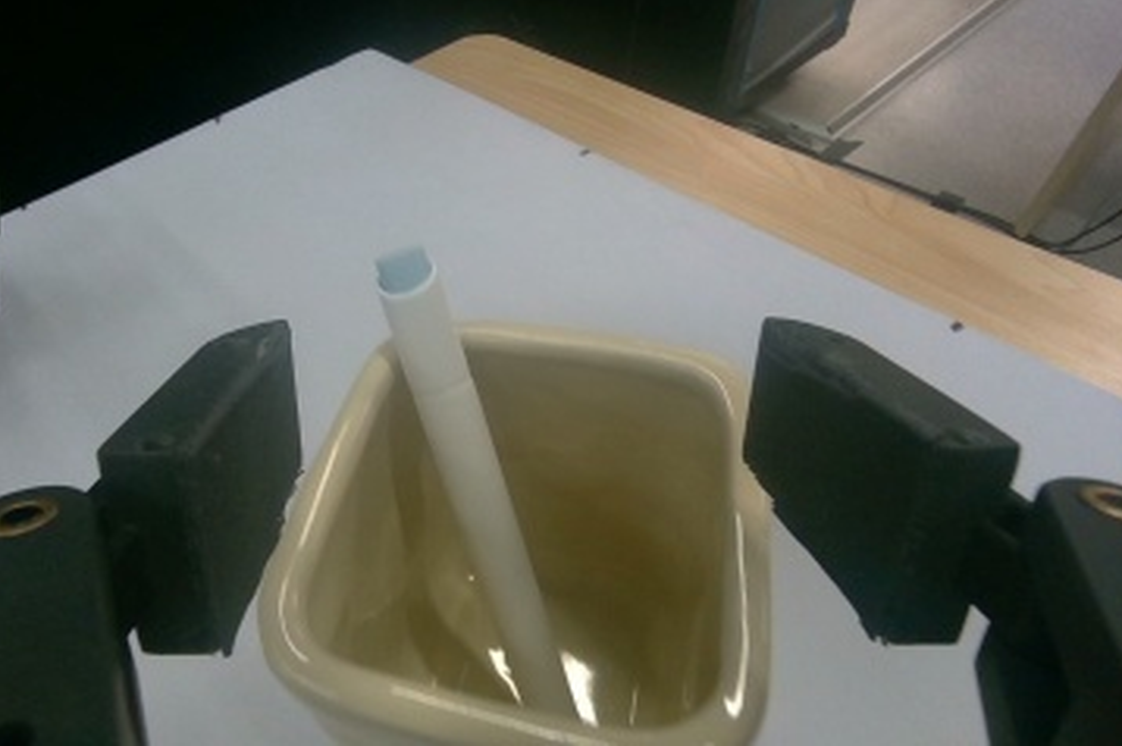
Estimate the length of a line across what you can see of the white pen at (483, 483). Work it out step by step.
Real size ≈ 1.2 cm
Edge pixels: (450, 494), (504, 477)
Size in the image = √((504 − 450)² + (494 − 477)²) = 57 px
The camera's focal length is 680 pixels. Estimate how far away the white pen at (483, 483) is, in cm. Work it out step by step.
Distance = focal length × real size / size in the image = 680 × 1.2 / 57 = 14.3 cm
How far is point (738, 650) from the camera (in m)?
0.103
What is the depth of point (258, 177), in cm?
38.5
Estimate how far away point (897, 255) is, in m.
0.336
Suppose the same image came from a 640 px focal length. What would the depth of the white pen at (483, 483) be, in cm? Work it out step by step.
Distance = focal length × real size / size in the image = 640 × 1.2 / 57 = 13.5 cm
